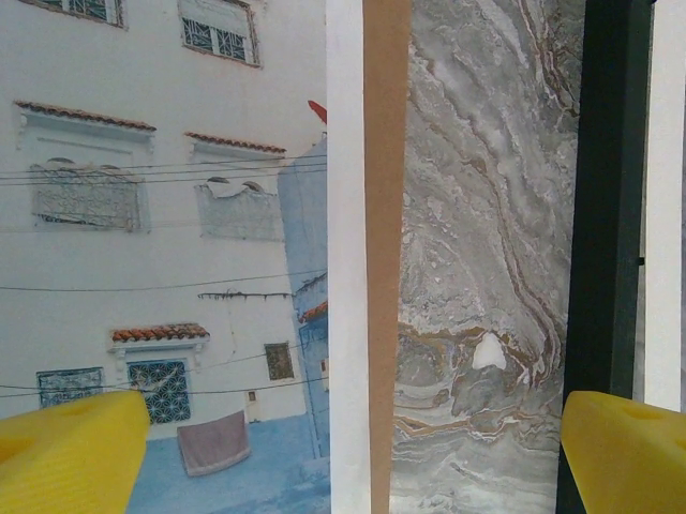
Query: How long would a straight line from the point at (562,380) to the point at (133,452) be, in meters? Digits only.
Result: 0.208
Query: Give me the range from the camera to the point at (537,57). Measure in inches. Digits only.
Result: 8.7
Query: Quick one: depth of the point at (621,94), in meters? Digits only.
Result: 0.214
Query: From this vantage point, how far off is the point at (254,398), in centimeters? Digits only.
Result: 14.8
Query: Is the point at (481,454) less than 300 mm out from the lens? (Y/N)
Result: Y
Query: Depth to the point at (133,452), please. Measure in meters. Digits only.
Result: 0.089
